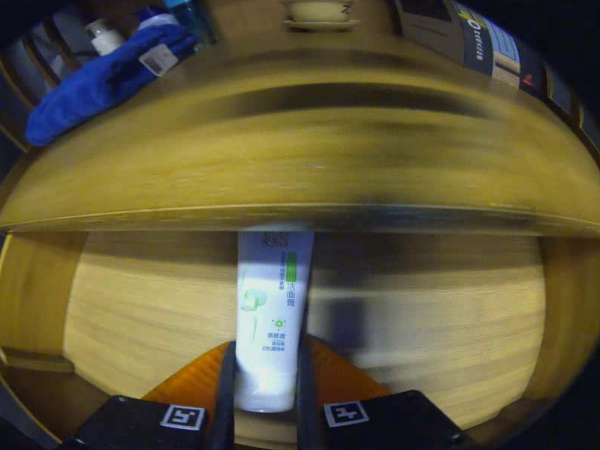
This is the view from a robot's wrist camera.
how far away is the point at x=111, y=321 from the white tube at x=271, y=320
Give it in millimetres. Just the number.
179
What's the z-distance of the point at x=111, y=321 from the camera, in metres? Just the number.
0.167
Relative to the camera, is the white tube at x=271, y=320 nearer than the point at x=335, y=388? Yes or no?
No
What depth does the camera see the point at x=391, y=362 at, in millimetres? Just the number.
146
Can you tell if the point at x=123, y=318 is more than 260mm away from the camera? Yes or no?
No
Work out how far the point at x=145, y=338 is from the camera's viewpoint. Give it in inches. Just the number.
6.4
